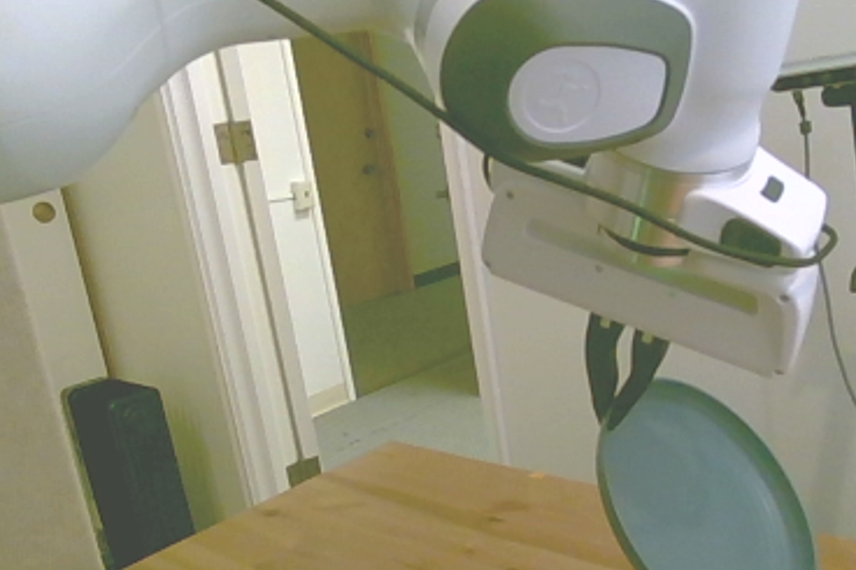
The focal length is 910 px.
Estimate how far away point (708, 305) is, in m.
0.514
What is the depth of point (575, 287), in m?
0.548
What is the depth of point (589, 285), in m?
0.542
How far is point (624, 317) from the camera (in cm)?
54.7
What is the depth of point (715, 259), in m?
0.481
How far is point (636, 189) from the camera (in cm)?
46.0
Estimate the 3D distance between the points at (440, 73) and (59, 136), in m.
0.151
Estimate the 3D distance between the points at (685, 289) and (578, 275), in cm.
6.6
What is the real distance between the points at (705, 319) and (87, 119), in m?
0.329
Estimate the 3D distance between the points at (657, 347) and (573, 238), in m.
0.087
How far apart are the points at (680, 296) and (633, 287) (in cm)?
2.8
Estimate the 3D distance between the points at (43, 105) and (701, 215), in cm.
29.4
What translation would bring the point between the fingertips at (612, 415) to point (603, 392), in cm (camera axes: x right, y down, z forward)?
-0.8, -1.7, -2.4
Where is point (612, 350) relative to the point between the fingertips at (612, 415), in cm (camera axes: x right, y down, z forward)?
-0.5, -4.5, -4.9
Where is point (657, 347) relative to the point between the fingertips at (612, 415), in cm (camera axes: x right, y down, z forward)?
2.1, -4.7, -6.6
